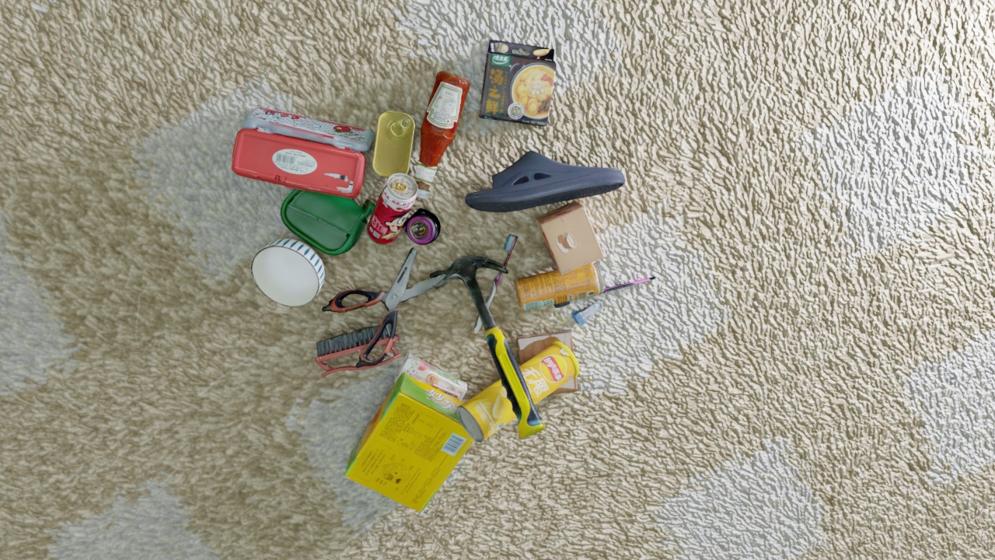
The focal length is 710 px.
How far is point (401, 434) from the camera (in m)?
1.202
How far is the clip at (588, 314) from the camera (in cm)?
126.0
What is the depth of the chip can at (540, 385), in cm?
119.1
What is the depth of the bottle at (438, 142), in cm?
116.5
